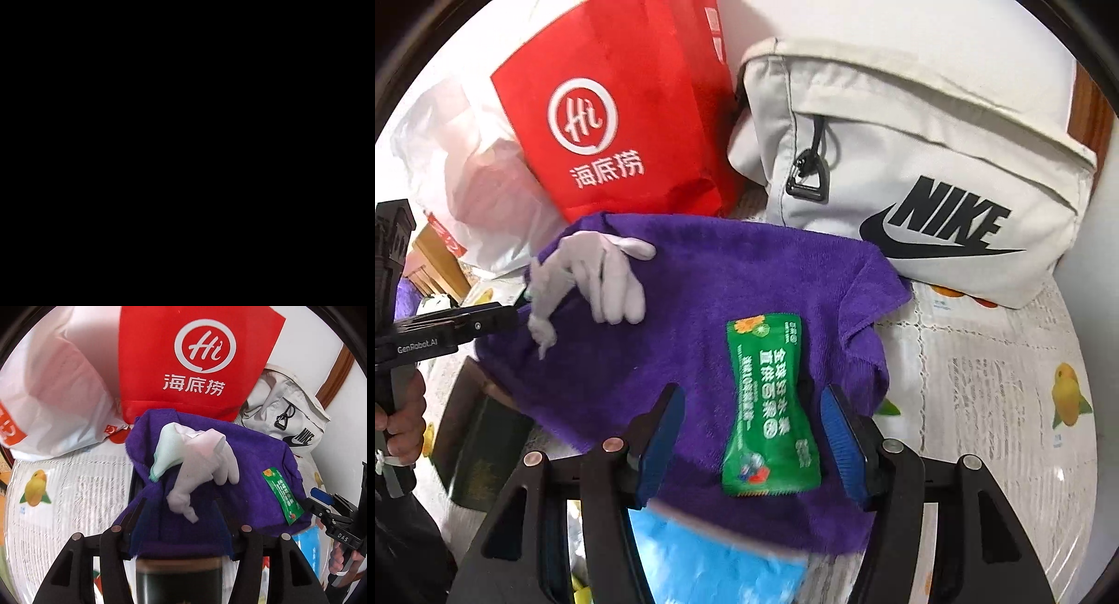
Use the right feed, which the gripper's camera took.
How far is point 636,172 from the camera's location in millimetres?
238

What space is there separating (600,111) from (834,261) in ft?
0.81

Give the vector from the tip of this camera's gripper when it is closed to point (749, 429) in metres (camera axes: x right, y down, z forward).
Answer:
(-0.003, 0.030, 0.031)

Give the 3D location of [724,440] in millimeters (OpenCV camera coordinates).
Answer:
(-18, 77, 165)

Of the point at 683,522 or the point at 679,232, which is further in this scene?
the point at 679,232

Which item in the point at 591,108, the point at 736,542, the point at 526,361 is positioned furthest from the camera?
the point at 526,361

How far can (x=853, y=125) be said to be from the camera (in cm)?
15.0

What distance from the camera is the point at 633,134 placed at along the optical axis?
0.20 m

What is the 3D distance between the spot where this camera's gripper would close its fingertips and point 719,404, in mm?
60

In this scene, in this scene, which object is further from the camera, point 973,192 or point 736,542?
point 973,192

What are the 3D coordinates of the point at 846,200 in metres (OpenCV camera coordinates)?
(0.066, -0.082, 0.183)

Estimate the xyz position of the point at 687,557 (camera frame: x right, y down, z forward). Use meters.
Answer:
(-0.036, 0.134, 0.114)

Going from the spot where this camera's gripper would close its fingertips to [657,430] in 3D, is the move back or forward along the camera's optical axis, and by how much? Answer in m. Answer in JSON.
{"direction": "back", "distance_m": 0.048}

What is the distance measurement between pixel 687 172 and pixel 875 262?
0.18 meters

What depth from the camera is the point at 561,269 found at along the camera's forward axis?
0.20m

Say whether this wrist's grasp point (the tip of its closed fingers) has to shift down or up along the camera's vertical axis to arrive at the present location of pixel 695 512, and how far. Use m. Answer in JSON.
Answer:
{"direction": "down", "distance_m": 0.058}

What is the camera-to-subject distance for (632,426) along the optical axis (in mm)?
82

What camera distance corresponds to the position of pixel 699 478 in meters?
0.15

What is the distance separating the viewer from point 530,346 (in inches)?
8.87

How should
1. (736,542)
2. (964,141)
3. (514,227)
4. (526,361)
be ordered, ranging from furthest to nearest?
(514,227), (526,361), (964,141), (736,542)

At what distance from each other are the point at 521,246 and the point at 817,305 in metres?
0.38

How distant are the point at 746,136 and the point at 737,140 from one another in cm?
1.1

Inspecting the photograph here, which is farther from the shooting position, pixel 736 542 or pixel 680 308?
pixel 680 308

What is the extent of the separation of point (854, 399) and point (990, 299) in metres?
0.18

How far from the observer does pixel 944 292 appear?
213mm

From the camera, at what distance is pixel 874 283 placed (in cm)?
18.3

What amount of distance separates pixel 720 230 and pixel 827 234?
9.2 centimetres
